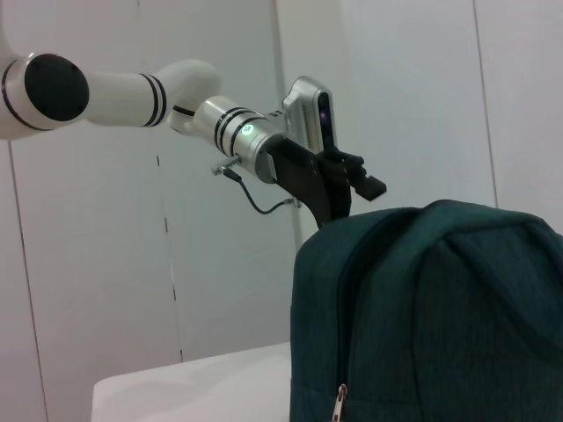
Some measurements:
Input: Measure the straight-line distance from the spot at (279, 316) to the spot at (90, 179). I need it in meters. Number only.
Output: 0.59
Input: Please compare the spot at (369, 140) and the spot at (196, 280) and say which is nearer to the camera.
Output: spot at (369, 140)
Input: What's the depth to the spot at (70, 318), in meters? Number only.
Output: 1.31
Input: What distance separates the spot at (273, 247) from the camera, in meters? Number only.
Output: 1.38
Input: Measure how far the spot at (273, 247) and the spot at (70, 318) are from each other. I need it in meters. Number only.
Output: 0.52
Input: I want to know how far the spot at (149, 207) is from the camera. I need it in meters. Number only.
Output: 1.35
